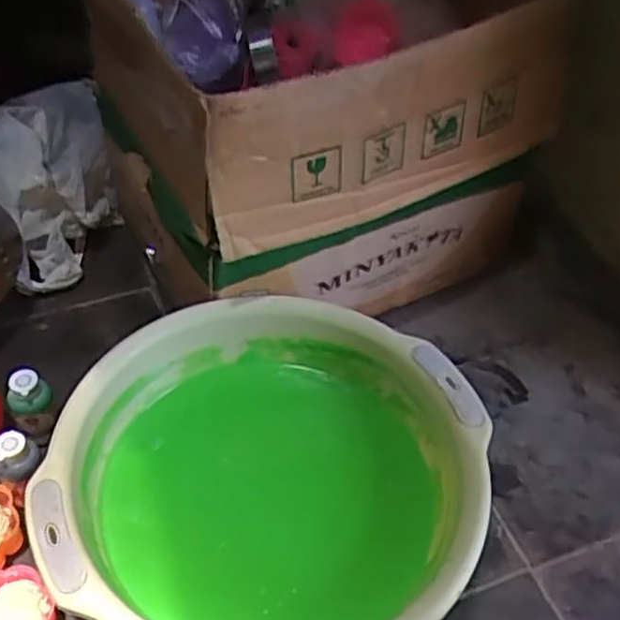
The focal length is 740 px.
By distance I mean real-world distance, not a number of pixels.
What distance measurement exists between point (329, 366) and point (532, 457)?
7.67 inches

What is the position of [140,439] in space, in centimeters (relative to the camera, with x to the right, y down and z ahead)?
(-13.6, 10.5, 58.3)

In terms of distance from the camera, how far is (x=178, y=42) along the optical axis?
25.30 inches

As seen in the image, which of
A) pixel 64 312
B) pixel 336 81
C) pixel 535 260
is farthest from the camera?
pixel 535 260

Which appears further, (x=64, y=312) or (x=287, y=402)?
(x=64, y=312)

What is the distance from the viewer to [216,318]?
60.2 centimetres

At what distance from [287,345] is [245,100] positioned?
8.45 inches

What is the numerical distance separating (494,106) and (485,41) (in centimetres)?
7.0

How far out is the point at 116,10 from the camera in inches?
22.61

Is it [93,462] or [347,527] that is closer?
[93,462]

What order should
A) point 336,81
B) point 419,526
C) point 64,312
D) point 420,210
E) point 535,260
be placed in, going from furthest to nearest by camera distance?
point 535,260
point 64,312
point 420,210
point 419,526
point 336,81

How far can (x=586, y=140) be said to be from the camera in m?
0.688

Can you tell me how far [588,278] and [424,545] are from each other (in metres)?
0.384

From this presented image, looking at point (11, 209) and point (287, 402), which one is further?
point (11, 209)

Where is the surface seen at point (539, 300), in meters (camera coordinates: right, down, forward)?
(0.237, -0.009, 0.776)

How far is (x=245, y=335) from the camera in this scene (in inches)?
24.18

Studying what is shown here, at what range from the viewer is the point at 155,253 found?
0.677 metres

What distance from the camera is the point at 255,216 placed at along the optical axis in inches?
21.67

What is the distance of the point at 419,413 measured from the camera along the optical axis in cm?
58.0

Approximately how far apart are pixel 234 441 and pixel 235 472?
2.7cm

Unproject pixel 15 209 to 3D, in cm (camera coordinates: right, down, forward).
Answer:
(-29.7, -10.1, 73.3)

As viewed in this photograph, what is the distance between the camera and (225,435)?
631mm

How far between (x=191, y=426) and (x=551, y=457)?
1.028 feet
